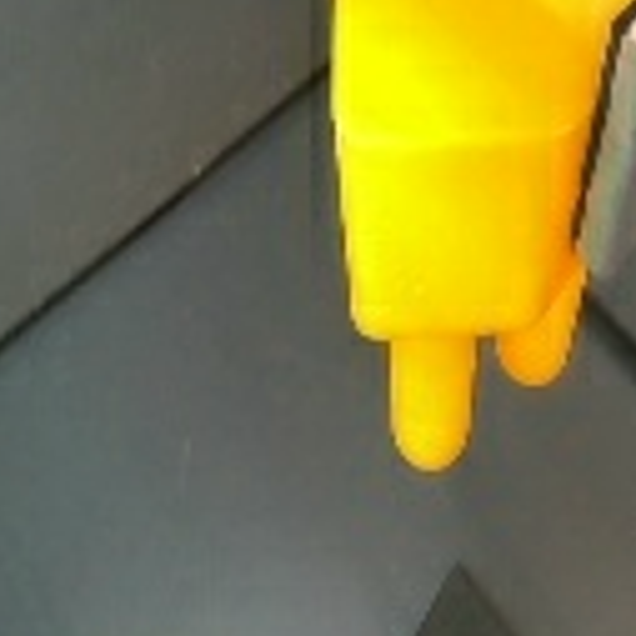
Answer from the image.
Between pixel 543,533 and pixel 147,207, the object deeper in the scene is pixel 147,207.
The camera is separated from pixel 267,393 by 36.9cm.
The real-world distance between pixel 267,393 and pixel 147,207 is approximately 9.9cm.
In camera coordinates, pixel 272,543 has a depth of 34.3cm.
